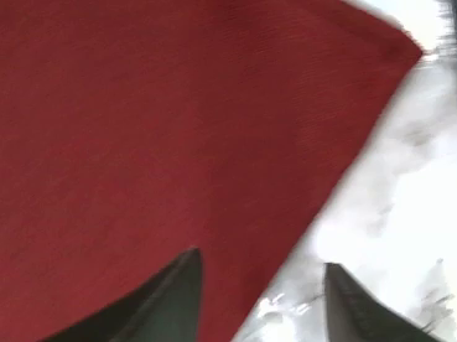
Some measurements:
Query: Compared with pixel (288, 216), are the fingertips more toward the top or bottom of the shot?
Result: bottom
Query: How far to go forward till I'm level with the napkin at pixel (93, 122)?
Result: 2.8 inches
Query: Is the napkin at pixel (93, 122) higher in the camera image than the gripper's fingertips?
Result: yes
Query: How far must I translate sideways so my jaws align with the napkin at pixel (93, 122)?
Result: 2.7 inches to the left
